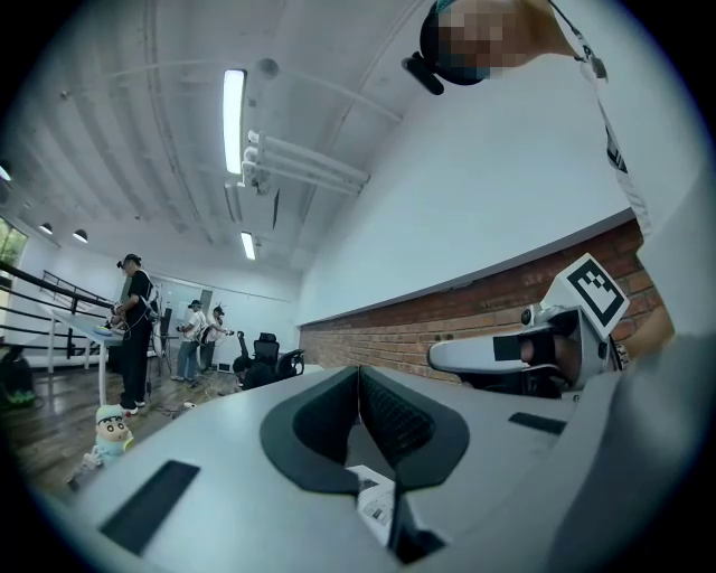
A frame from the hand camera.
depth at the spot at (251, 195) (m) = 1.93
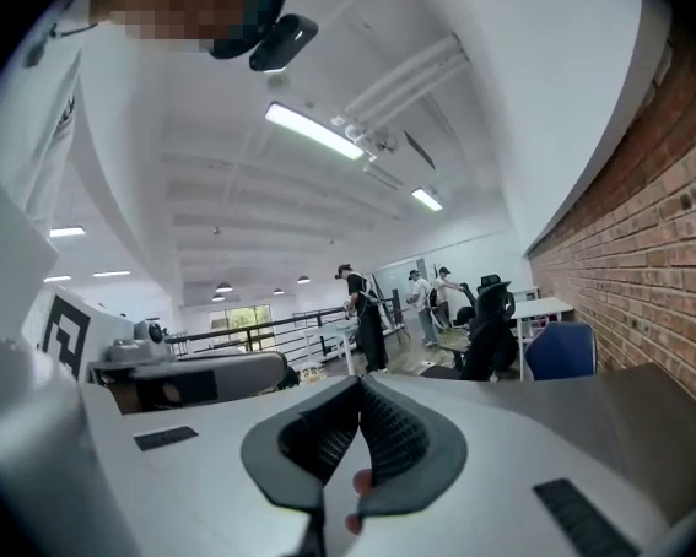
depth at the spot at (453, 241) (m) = 4.65
